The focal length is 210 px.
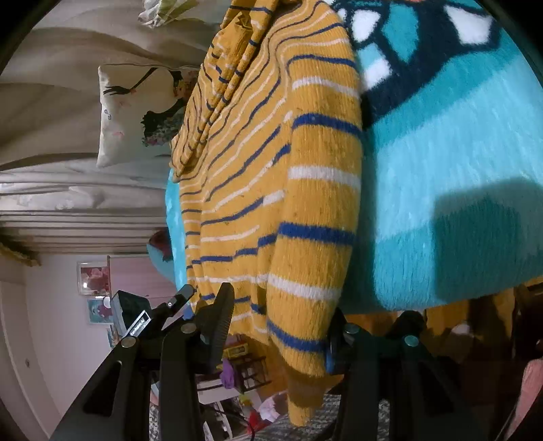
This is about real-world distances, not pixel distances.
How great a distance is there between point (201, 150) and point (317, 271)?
0.952ft

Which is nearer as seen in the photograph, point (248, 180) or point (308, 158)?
point (308, 158)

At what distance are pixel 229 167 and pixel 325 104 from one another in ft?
0.47

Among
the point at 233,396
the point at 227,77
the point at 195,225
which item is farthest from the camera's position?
the point at 233,396

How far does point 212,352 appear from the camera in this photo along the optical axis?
0.07 metres

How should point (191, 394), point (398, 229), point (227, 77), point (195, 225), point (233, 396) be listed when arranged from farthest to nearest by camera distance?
1. point (233, 396)
2. point (195, 225)
3. point (227, 77)
4. point (398, 229)
5. point (191, 394)

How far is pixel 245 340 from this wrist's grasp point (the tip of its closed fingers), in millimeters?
2055

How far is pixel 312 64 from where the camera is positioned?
0.230 feet

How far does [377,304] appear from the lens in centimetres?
8.3

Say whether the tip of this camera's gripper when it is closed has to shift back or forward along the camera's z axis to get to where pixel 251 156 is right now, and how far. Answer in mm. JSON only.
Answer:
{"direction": "forward", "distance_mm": 33}

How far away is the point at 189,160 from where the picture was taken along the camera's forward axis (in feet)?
1.06

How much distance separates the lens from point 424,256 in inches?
2.43

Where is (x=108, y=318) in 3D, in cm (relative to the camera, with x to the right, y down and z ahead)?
(-167.1, 89.0, 156.6)

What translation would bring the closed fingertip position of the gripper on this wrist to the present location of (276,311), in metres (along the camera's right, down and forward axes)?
(0.002, -0.003, -0.045)

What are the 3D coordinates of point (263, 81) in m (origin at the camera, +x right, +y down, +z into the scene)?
(-0.004, -0.131, 0.145)

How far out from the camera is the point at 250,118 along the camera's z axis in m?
0.16

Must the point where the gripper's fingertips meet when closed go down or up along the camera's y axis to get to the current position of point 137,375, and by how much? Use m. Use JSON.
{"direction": "down", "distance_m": 0.017}

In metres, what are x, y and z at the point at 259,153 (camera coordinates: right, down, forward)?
(-0.007, -0.062, 0.153)

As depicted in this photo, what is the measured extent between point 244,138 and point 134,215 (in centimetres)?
116.7

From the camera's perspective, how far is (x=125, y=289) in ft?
5.01

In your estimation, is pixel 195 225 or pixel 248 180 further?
pixel 195 225

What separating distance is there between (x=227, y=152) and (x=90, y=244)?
6.510 feet

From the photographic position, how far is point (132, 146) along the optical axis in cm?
47.3

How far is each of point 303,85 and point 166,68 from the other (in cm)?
49.3

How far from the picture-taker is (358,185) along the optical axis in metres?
0.07

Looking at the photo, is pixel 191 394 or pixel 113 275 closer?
pixel 191 394

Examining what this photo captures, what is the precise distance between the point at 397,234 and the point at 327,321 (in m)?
0.04
